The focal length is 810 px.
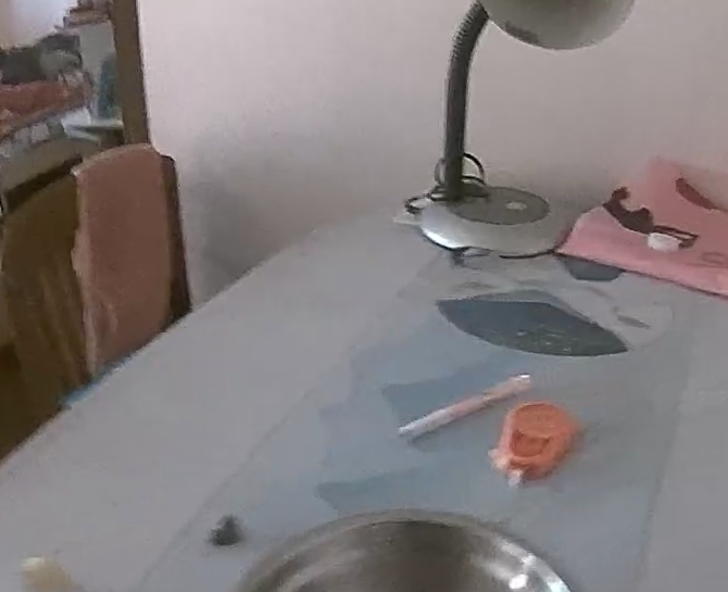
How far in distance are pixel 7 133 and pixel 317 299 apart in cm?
309.4

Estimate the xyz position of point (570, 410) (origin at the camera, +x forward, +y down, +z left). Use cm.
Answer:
(63.9, 9.1, -16.8)

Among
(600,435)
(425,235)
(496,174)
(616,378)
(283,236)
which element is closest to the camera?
(600,435)

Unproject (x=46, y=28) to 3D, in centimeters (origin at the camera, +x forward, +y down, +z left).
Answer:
(361.7, -136.5, 154.7)

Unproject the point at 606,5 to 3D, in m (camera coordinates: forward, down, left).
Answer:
(0.714, -0.285, -0.220)

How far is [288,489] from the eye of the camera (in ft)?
1.855

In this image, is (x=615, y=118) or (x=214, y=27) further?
(x=214, y=27)

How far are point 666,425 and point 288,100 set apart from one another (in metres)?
0.850

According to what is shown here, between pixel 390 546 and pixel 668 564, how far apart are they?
187mm

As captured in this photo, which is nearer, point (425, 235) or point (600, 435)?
point (600, 435)

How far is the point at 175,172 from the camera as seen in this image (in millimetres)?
1343

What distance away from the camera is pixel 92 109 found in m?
3.283

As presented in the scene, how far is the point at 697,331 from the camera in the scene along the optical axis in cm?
75.2

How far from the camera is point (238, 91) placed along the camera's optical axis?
1295mm

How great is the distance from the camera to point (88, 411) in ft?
2.203

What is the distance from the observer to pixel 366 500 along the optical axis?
551 millimetres

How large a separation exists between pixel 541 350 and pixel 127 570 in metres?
0.413

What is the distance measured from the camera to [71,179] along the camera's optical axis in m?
1.196

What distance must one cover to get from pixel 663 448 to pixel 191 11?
1.044 m

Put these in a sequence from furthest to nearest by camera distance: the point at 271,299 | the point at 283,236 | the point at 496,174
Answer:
the point at 283,236, the point at 496,174, the point at 271,299

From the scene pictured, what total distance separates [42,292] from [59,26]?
2.932 metres

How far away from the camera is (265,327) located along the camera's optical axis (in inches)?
30.99

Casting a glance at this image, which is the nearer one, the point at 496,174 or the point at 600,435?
the point at 600,435
